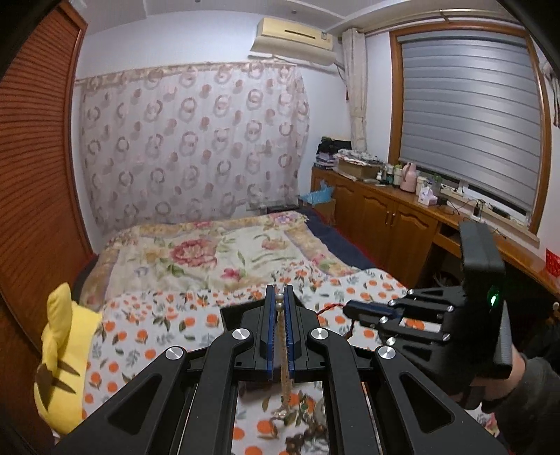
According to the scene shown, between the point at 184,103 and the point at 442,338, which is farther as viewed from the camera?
the point at 184,103

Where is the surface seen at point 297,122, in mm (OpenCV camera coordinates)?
(185, -1192, 1980)

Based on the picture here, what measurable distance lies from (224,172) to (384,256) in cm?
161.6

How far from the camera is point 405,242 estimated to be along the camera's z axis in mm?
1348

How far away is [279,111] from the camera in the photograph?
6.120ft

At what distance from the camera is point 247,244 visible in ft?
3.901

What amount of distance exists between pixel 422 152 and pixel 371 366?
80.59 inches

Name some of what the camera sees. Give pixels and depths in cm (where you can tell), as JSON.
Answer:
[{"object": "long wooden counter", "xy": [402, 209], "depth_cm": 134.8}, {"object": "ribbed wooden wardrobe", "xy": [31, 174]}, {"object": "patterned curtain", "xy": [192, 150], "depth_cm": 174.1}, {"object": "shuttered window", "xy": [469, 118]}, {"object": "bedspread", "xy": [147, 336], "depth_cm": 29.9}, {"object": "flowered quilt", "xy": [209, 252], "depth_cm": 109.1}]

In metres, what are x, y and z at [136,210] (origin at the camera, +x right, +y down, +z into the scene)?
(-1.371, -0.267, 1.720)

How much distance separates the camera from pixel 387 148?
177.7 cm

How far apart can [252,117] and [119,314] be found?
1.955 meters

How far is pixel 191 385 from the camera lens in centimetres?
6.2

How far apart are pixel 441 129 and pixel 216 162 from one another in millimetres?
2057

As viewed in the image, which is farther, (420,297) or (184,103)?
(184,103)

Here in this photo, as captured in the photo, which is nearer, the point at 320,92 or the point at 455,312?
the point at 455,312

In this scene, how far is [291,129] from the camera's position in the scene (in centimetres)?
198.7

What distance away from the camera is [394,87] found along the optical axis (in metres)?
1.450

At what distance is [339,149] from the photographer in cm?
199.6
